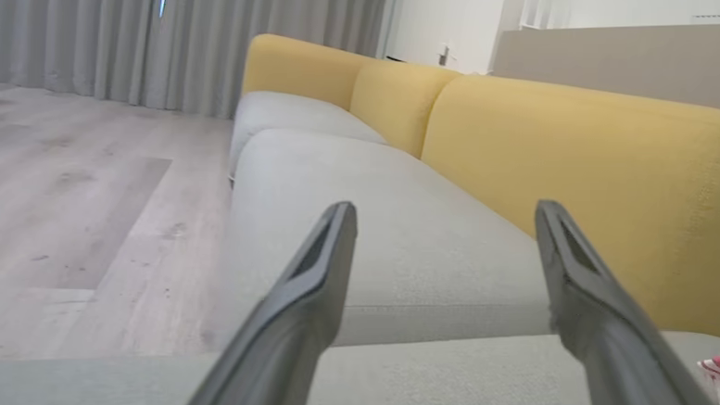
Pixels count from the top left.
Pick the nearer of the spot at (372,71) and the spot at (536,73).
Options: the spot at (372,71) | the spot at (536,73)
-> the spot at (536,73)
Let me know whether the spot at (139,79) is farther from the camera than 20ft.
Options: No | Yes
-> No
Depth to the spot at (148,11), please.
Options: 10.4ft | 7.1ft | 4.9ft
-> 10.4ft
